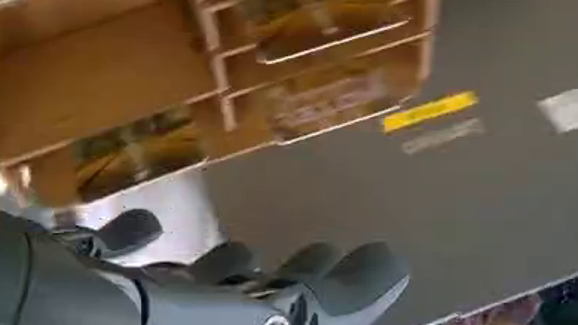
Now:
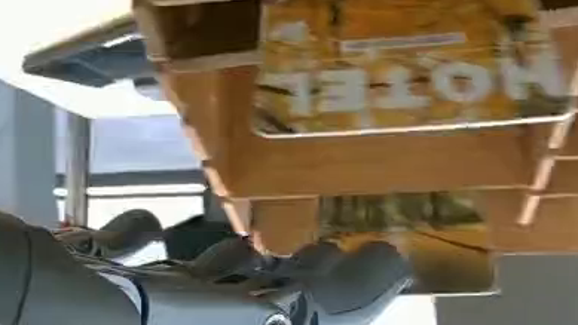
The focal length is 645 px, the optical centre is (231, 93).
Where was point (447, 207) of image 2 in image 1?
[166, 121]
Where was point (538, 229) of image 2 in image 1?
[241, 131]
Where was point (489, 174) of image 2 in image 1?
[184, 84]
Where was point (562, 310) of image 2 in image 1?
[324, 236]
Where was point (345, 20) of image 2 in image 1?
out of view
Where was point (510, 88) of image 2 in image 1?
out of view
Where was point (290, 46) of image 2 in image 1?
out of view
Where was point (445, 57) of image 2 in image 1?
out of view
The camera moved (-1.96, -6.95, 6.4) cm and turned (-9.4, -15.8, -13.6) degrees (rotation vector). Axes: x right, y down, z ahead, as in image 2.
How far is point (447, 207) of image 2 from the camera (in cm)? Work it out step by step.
Match in image 1: (166, 121)
Lens distortion: small
Corrected for the turn = (166, 121) rotated by (9.4, 15.8, 13.6) degrees = (352, 20)
Parallax in y = 20 - 207 = -187 px
Pixels from centre = 20 - 93 = -73 px
Depth = (focal length × move down - pixels from centre × move ahead) / parallax = (645 × (-6.95) - (-73) × 6.4) / (-187) = (-4482.75 - (-467.2)) / (-187) = -4015.55 / (-187) = 21.5 cm
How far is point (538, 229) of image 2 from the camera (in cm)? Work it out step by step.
Match in image 1: (241, 131)
Lens distortion: small
Corrected for the turn = (241, 131) rotated by (9.4, 15.8, 13.6) degrees = (426, 48)
Parallax in y = 48 - 229 = -181 px
Pixels from centre = 48 - 93 = -45 px
Depth = (focal length × move down - pixels from centre × move ahead) / parallax = (645 × (-6.95) - (-45) × 6.4) / (-181) = (-4482.75 - (-288)) / (-181) = -4194.75 / (-181) = 23.2 cm
